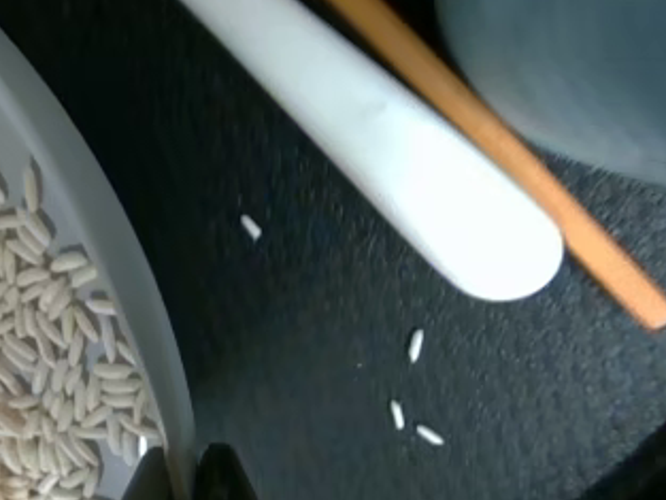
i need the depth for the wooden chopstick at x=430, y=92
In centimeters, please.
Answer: about 12.8 cm
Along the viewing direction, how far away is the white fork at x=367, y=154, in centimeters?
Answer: about 12.9 cm
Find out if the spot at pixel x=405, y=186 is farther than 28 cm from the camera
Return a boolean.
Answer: false
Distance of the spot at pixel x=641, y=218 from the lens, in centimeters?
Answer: about 14.3 cm
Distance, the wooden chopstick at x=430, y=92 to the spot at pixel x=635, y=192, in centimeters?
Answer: about 4.4 cm
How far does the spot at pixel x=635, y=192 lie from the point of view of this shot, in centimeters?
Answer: about 14.2 cm
